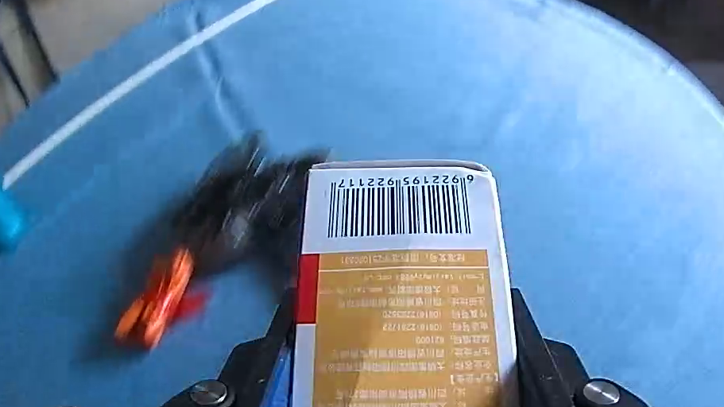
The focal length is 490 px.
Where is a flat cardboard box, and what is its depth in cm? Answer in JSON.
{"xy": [408, 338], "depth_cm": 9.5}
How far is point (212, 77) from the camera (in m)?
0.523
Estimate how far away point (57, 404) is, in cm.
25.0
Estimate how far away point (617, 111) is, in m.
0.431
